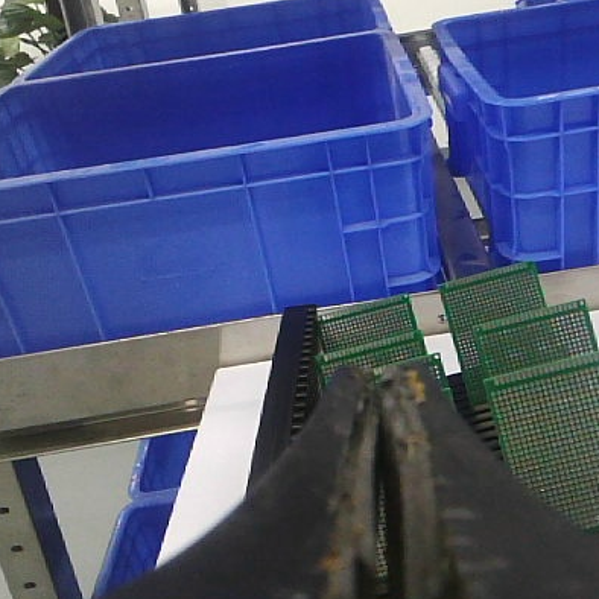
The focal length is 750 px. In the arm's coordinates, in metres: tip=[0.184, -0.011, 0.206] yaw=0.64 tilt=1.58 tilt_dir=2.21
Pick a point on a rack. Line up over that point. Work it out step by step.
Rack: at (292, 373)
Spot straight below the gripper: below the picture
Gap right in the picture ≈ -0.064 m
Gap up in the picture ≈ 0.259 m
Picture right, in the arm's axes = (cos(yaw), sin(yaw)) = (cos(0.64), sin(0.64)) = (0.802, 0.597)
Picture up, in the arm's axes = (-sin(yaw), cos(yaw)) = (-0.597, 0.802)
Move = gap right · picture right + gap up · picture up = -0.064 · (0.802, 0.597) + 0.259 · (-0.597, 0.802) = (-0.206, 0.170) m
Target = tip + move = (0.184, -0.011) + (-0.206, 0.170) = (-0.022, 0.159) m
Distance to move = √((-0.206)² + 0.170²) = 0.267 m
Lined up to begin with (within 0.02 m)? 0.267 ≥ 0.02, so no
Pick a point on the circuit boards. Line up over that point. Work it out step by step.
Circuit boards: at (566, 432)
Spot straight below the gripper: below the picture
Gap right in the picture ≈ 0.064 m
Gap up in the picture ≈ 0.188 m
Picture right, in the arm's axes = (cos(yaw), sin(yaw)) = (cos(0.64), sin(0.64)) = (0.802, 0.597)
Picture up, in the arm's axes = (-sin(yaw), cos(yaw)) = (-0.597, 0.802)
Move = gap right · picture right + gap up · picture up = 0.064 · (0.802, 0.597) + 0.188 · (-0.597, 0.802) = (-0.061, 0.189) m
Target = tip + move = (0.184, -0.011) + (-0.061, 0.189) = (0.123, 0.178) m
Distance to move = √((-0.061)² + 0.189²) = 0.199 m
Lined up to begin with (within 0.02 m)? 0.199 ≥ 0.02, so no
